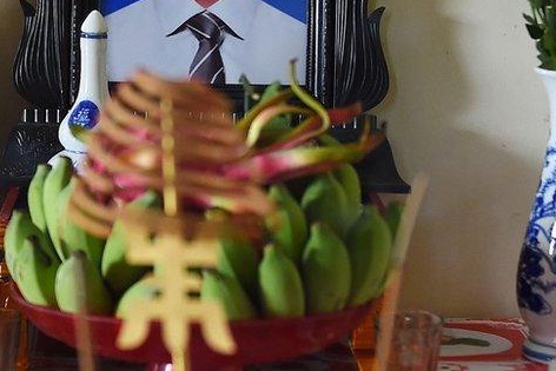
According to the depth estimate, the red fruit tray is 4.6 feet from the camera.
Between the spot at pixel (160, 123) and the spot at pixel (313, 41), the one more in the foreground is the spot at pixel (160, 123).
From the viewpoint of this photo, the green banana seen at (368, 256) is 4.8 feet away.
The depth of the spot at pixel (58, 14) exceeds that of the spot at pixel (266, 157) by 1.7 feet.
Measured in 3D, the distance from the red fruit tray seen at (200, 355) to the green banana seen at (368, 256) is 0.5 feet.
